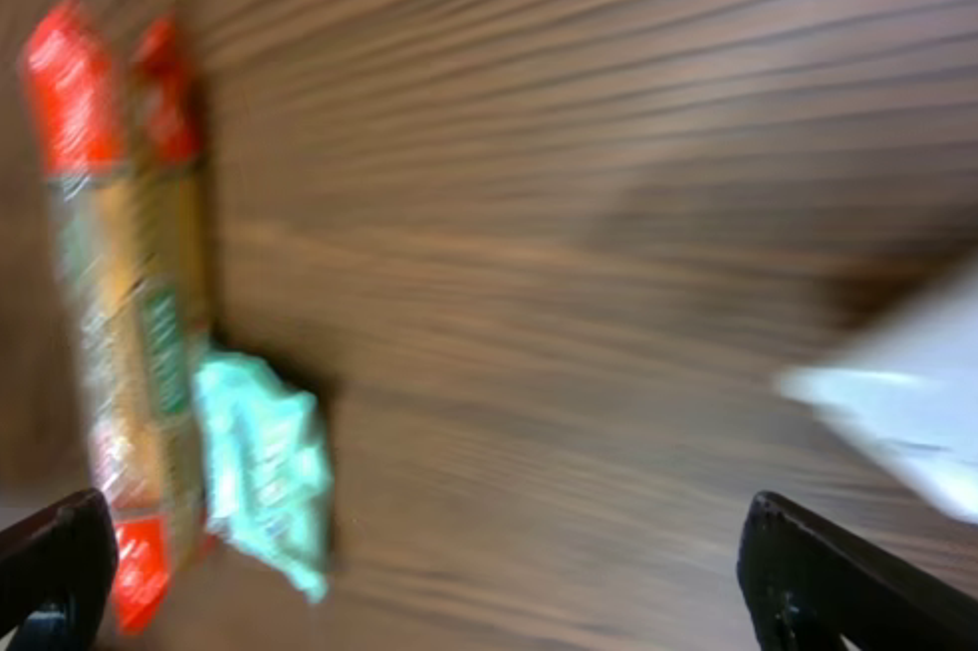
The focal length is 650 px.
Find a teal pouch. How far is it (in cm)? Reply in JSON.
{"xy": [267, 474], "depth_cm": 31.8}
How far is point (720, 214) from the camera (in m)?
0.209
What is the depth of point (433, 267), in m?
0.269
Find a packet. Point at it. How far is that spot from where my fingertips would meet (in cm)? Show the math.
Where the fingertips would meet: at (423, 527), depth ≈ 9.5 cm
Packet: at (114, 275), depth ≈ 30.3 cm
Forward = object depth - fingertip depth = 30.3 - 9.5 = 20.8 cm
Right of the fingertips ≈ -14.6 cm
Down from the fingertips ≈ -4.1 cm
Straight-line distance = √(forward² + right² + down²) = √(20.8² + (-14.6)² + (-4.1)²) = 25.7 cm
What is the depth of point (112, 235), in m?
0.297
